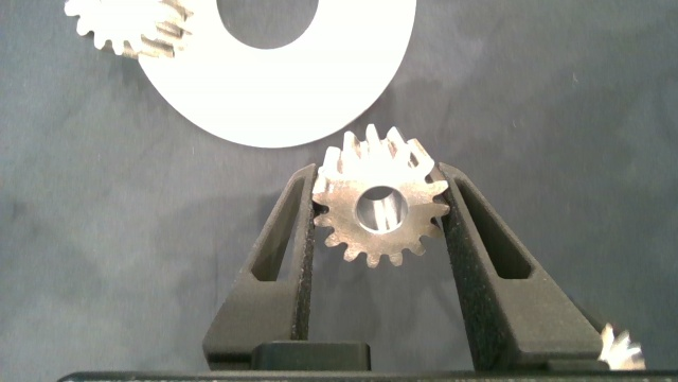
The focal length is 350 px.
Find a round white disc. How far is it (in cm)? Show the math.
Location: (269, 97)
Edges: (146, 73), (394, 73)
Apparent size = 394 - 146 = 248 px
Actual size: about 12.0 cm
Depth = focal length * actual size / apparent size = 350 * 12.0 / 248 = 16.9 cm
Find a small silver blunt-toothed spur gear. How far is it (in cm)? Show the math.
Location: (396, 218)
Edges: (316, 179), (443, 214)
Apparent size = sqrt((443 - 316)^2 + (214 - 179)^2) = 132 px
Actual size: about 3.9 cm
Depth = focal length * actual size / apparent size = 350 * 3.9 / 132 = 10.3 cm
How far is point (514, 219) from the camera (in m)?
0.185
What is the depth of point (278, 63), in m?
0.165
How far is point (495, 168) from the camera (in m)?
0.179
